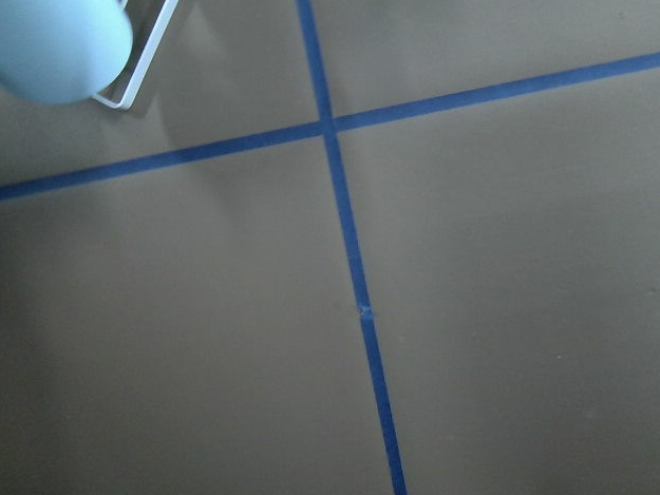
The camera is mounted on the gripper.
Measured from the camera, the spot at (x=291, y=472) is 14.9 inches away.
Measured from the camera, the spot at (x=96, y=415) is 14.7 inches away.
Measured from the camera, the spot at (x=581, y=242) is 13.7 inches away.
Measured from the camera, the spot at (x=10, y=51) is 8.7 inches away.
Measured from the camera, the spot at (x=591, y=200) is 13.6 inches away.
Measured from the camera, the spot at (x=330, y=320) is 14.2 inches away.
